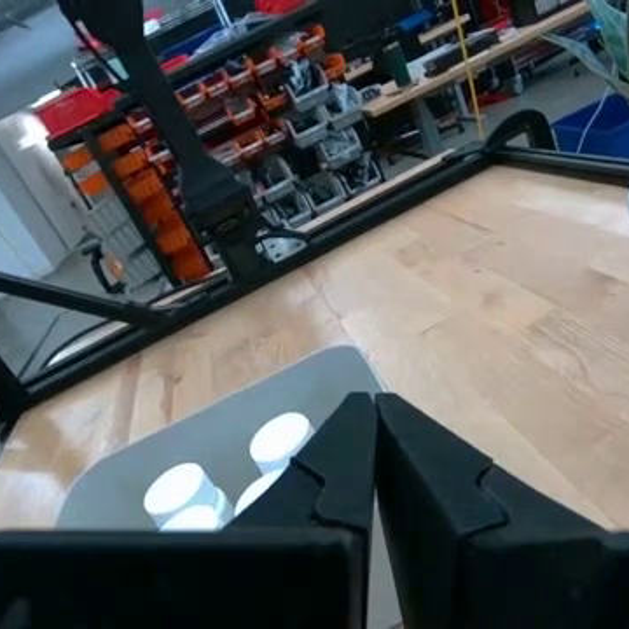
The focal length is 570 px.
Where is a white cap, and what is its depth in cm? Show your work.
Pixel: (282, 435)
Edge pixels: (257, 464), (305, 416)
Apparent size = sqrt((305 - 257)**2 + (464 - 416)**2) = 68 px
True size ~ 3.6 cm
Depth = focal length * true size / apparent size = 570 * 3.6 / 68 = 30.2 cm
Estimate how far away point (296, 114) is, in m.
2.434
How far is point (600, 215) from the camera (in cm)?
51.3
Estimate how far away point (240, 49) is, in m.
2.321
